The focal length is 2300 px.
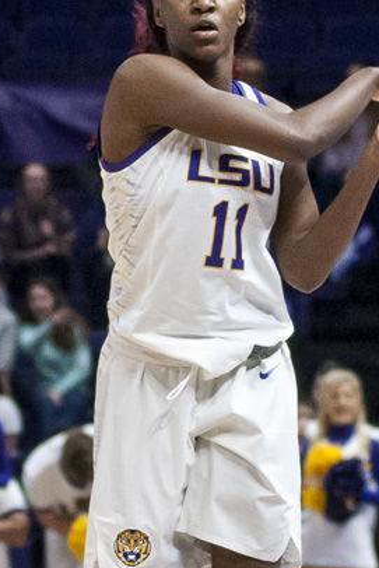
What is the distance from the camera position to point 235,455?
4576 millimetres

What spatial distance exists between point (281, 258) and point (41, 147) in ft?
39.2

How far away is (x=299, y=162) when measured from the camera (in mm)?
4739

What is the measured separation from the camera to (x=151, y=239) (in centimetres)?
468

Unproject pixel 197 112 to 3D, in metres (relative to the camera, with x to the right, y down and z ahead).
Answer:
(0.02, -0.34, 4.59)

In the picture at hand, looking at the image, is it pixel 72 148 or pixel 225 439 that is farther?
pixel 72 148

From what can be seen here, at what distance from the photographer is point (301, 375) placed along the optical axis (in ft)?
47.8

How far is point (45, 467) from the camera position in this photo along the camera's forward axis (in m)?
11.3

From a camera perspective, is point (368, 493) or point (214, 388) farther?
point (368, 493)

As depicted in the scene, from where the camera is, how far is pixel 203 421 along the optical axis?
180 inches

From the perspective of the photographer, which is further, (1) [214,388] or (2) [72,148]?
(2) [72,148]

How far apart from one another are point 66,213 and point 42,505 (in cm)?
362

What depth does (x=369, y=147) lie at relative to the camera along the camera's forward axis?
15.5 ft

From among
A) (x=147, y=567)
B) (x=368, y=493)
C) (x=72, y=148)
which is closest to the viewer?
(x=147, y=567)

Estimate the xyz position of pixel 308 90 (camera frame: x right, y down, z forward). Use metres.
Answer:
(0.86, -1.40, 16.52)

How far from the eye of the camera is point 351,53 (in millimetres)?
17471

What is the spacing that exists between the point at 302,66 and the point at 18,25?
8.96 ft

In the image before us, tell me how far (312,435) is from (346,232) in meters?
6.88

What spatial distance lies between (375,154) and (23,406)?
9.16 m

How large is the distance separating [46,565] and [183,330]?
767cm

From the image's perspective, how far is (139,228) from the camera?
186 inches

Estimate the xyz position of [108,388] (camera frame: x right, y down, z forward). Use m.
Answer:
(-0.17, 0.21, 4.73)

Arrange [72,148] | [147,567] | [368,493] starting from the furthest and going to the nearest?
[72,148]
[368,493]
[147,567]
